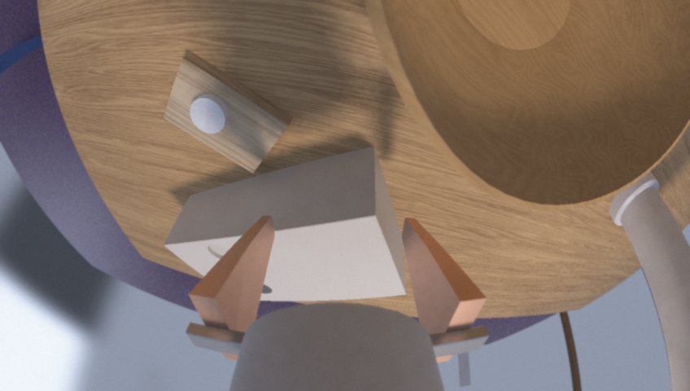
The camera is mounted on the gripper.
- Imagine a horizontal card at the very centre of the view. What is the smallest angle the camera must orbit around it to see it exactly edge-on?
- ~43 degrees
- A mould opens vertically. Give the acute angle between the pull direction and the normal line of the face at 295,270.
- ~0 degrees
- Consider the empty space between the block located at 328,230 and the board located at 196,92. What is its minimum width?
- ~1.1 cm
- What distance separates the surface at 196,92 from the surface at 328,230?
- ~13.1 cm
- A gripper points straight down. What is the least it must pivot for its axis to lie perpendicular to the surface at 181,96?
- ~0 degrees
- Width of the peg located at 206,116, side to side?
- ~2.9 cm
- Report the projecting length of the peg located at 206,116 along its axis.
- ~0.6 cm
